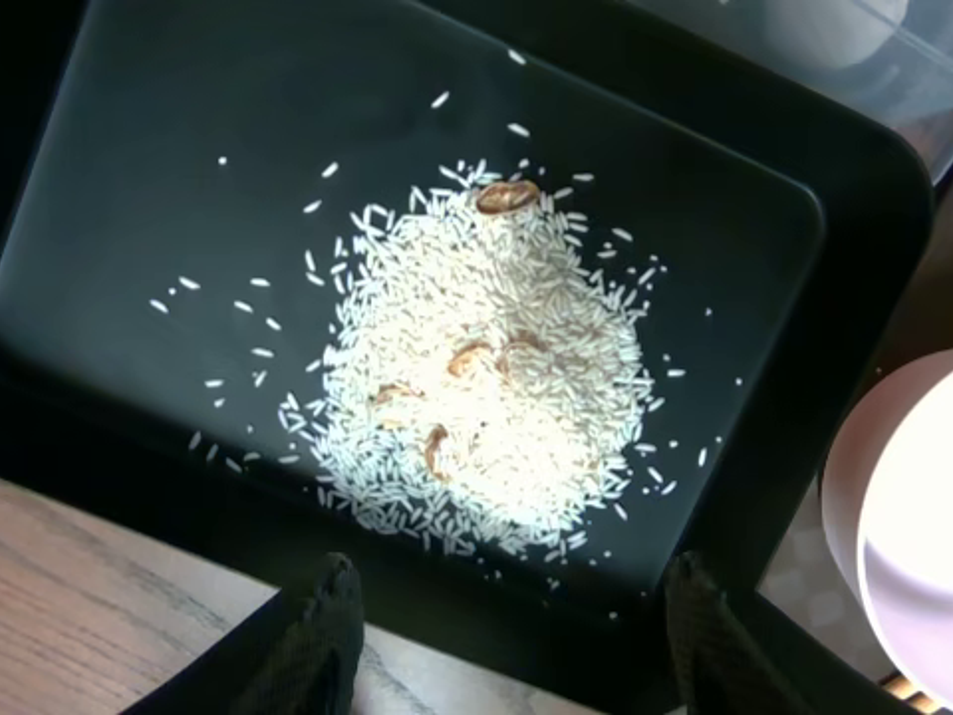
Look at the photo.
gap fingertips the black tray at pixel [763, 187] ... 17.2 cm.
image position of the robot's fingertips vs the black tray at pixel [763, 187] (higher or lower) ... Lower.
